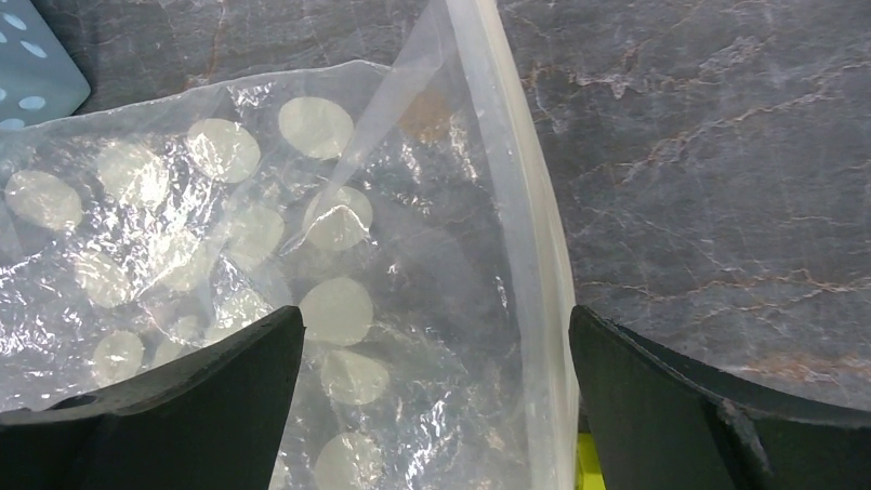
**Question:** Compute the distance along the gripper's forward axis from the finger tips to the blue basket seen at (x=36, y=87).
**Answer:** 9.7 centimetres

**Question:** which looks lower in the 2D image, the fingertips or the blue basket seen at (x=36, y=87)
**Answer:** the fingertips

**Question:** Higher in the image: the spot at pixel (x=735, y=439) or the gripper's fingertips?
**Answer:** the gripper's fingertips

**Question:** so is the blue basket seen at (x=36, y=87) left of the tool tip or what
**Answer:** yes

